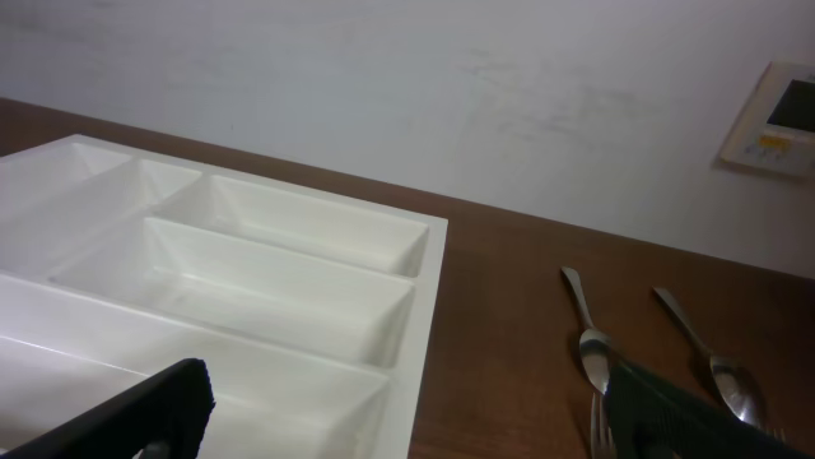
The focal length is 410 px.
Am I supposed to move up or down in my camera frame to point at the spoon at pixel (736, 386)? Down
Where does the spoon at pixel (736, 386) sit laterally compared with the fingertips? Right by 28.3 centimetres
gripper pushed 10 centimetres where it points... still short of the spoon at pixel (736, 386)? Yes
